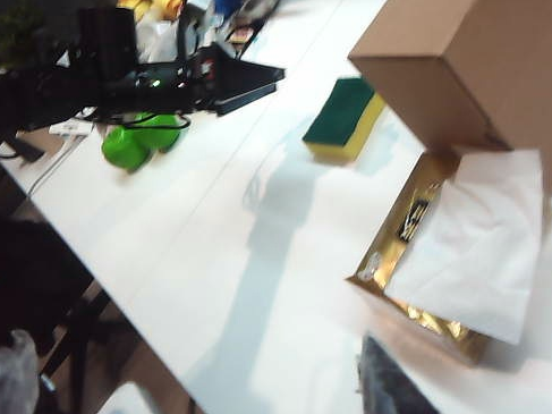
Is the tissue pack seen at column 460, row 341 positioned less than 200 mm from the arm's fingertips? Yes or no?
No.
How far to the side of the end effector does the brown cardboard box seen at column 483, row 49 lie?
Roughly 157 mm to the right for the brown cardboard box seen at column 483, row 49.
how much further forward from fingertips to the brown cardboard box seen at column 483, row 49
261 mm from the fingertips.
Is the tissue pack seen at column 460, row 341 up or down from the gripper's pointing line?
For pointing at the tissue pack seen at column 460, row 341, the required vertical shift in the gripper frame is down.
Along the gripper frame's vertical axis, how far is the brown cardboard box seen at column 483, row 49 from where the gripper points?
The TCP, moving up or down in the end effector's frame to center on the brown cardboard box seen at column 483, row 49, needs to go 44 mm down.
